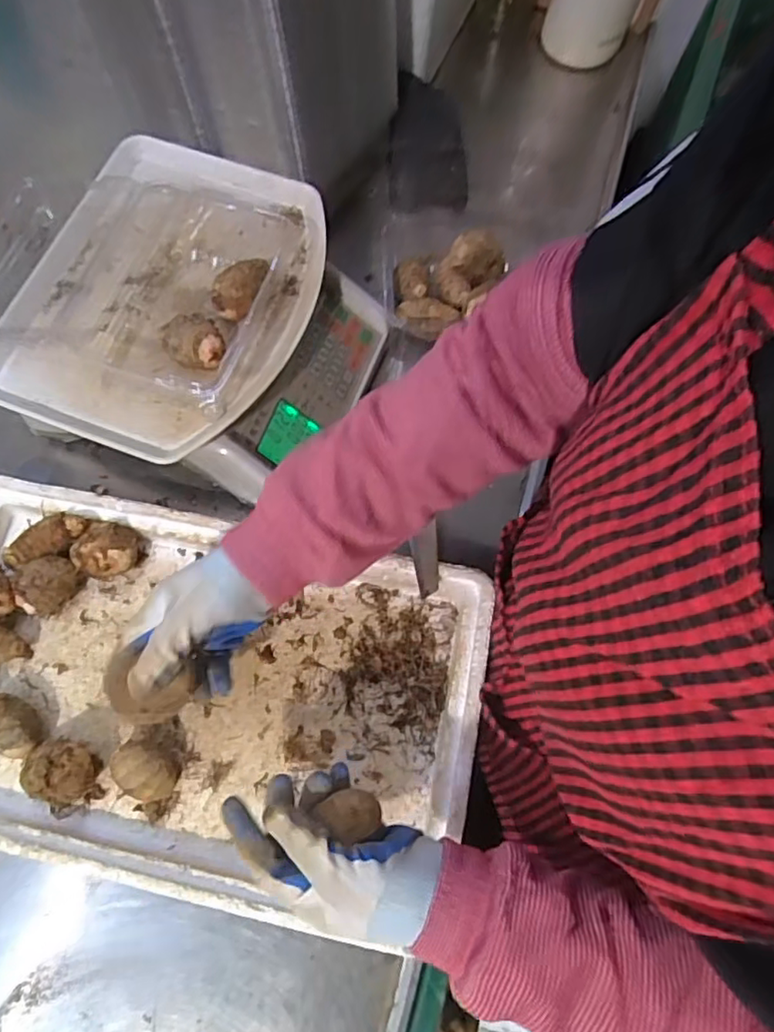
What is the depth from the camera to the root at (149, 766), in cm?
46.8
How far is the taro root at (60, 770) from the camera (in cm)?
46.4
